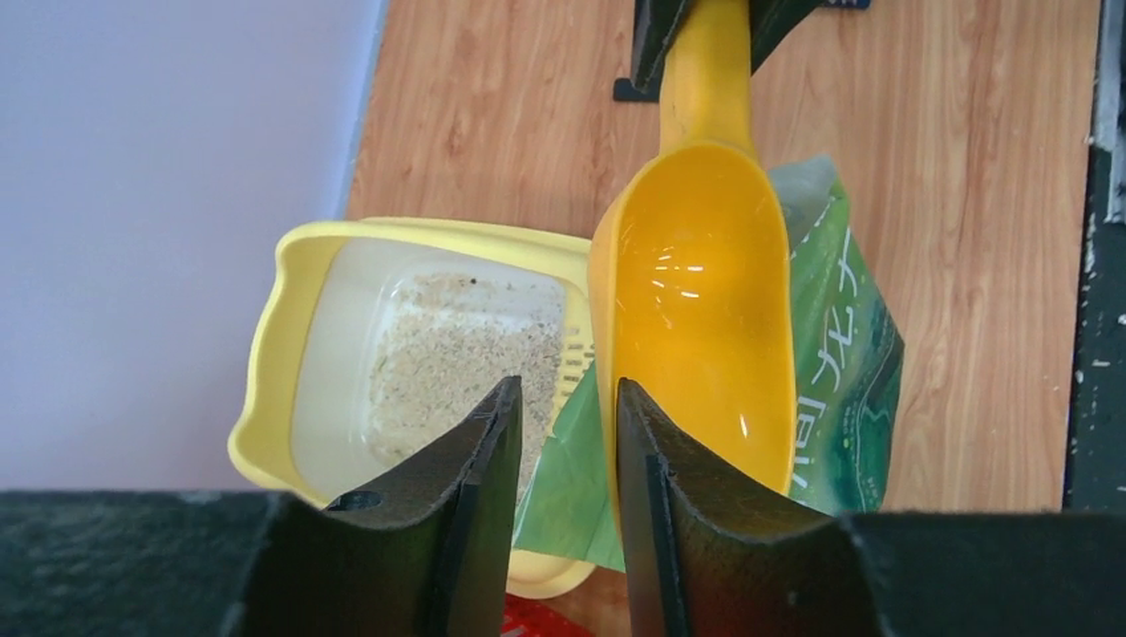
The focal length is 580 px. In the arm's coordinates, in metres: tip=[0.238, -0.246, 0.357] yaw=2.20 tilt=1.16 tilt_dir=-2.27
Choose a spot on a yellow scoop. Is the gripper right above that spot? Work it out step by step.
Yellow scoop: pixel (689, 251)
Where the gripper would land: (780, 430)
Error right in the picture ≈ 0.023 m (measured in the arm's xy plane; from this camera angle, the point appears left of the landing spot)
Error up in the picture ≈ 0.047 m
Picture right, in the arm's axes = (cos(yaw), sin(yaw)) = (cos(2.20), sin(2.20)) = (-0.589, 0.808)
Picture up, in the arm's axes = (-sin(yaw), cos(yaw)) = (-0.808, -0.589)
Move = error right · picture right + error up · picture up = 0.023 · (-0.589, 0.808) + 0.047 · (-0.808, -0.589) = (-0.052, -0.009) m
Target = tip + move = (0.238, -0.246) + (-0.052, -0.009) = (0.186, -0.255) m
Distance to move = √((-0.052)² + (-0.009)²) = 0.053 m
Lined up (within 0.02 m)? 0.053 ≥ 0.02, so no
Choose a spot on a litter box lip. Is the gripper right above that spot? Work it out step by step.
Litter box lip: pixel (537, 251)
Where the gripper would land: (780, 430)
Error right in the picture ≈ -0.153 m
Error up in the picture ≈ 0.133 m
Picture right, in the arm's axes = (cos(yaw), sin(yaw)) = (cos(2.20), sin(2.20)) = (-0.589, 0.808)
Picture up, in the arm's axes = (-sin(yaw), cos(yaw)) = (-0.808, -0.589)
Move = error right · picture right + error up · picture up = -0.153 · (-0.589, 0.808) + 0.133 · (-0.808, -0.589) = (-0.017, -0.202) m
Target = tip + move = (0.238, -0.246) + (-0.017, -0.202) = (0.221, -0.448) m
Distance to move = √((-0.017)² + (-0.202)²) = 0.203 m
Lined up (within 0.02 m)? 0.203 ≥ 0.02, so no
